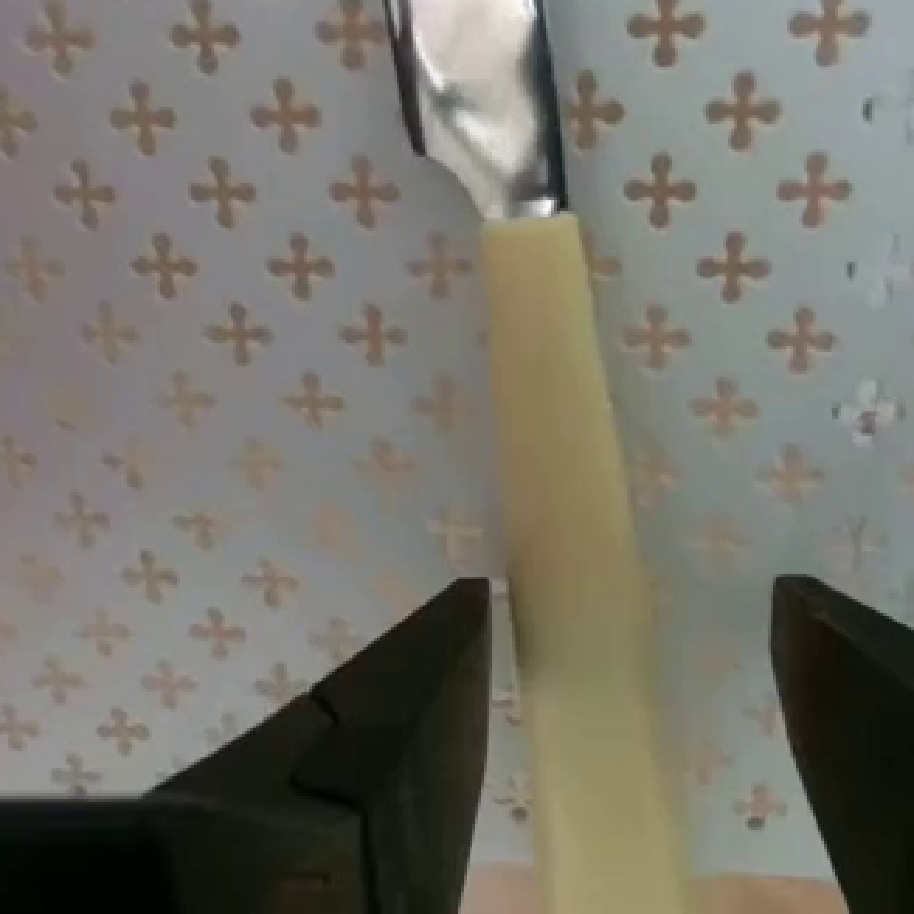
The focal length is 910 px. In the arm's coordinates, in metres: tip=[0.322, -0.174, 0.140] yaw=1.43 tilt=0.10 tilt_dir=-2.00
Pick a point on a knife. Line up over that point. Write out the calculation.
Knife: at (552, 482)
Spot straight below the gripper: (629, 610)
Gap right in the image ~ -0.009 m
Gap up in the image ~ 0.016 m
Image right, in the arm's axes = (cos(yaw), sin(yaw)) = (cos(1.43), sin(1.43)) = (0.140, 0.990)
Image up, in the arm's axes = (-sin(yaw), cos(yaw)) = (-0.990, 0.140)
Move = gap right * image right + gap up * image up = -0.009 * (0.140, 0.990) + 0.016 * (-0.990, 0.140) = (-0.017, -0.007) m
Target = tip + move = (0.322, -0.174) + (-0.017, -0.007) = (0.305, -0.181) m
Length of the move = sqrt((-0.017)**2 + (-0.007)**2) = 0.018 m
Lined up already (within 0.02 m)? 0.018 < 0.02, so yes
